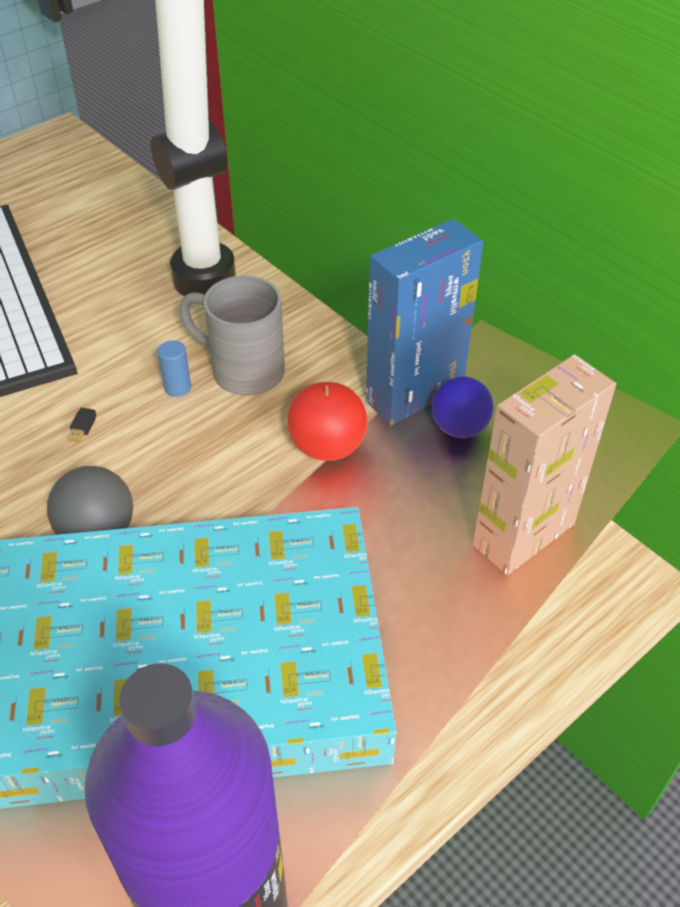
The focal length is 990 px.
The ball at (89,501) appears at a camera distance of 79.0 cm.
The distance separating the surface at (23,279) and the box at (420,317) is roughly 45.8 cm.
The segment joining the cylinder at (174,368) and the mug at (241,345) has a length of 6.9 cm.
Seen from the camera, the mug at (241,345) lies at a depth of 91.2 cm.
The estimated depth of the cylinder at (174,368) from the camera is 92.9 cm.
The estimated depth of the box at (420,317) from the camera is 85.1 cm.
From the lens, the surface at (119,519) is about 80.5 cm away.
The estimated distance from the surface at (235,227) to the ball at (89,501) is 97.0 cm.
